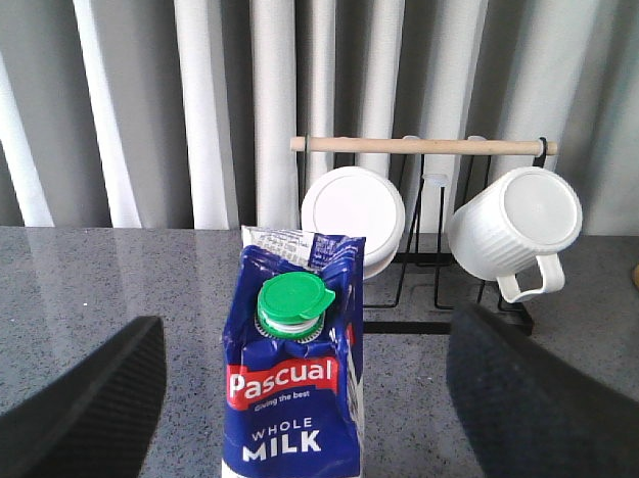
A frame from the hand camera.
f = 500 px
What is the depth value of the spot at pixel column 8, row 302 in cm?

52.0 cm

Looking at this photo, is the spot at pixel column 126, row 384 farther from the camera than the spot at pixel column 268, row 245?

no

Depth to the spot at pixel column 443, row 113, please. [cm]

56.4 cm

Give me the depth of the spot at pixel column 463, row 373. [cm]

10.3 cm

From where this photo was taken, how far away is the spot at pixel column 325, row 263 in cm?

24.7 cm

